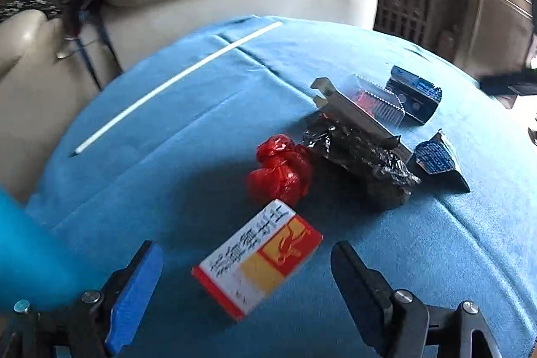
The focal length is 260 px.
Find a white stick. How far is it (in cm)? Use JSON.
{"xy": [174, 78], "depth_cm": 42.5}
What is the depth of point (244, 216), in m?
0.236
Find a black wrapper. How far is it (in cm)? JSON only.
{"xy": [363, 156], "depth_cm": 20.7}
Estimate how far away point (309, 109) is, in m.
0.331
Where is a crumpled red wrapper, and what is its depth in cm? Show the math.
Pixel: (279, 173)
Opposite edges: (259, 165), (310, 183)
Size in the image = sqrt((310 - 259)^2 + (183 - 165)^2) = 54 px
True size ≈ 4.6 cm
Depth = focal length * true size / size in the image = 260 * 4.6 / 54 = 22.1 cm
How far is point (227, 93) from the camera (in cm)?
37.4
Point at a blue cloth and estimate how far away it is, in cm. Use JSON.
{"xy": [308, 336], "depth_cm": 16.1}
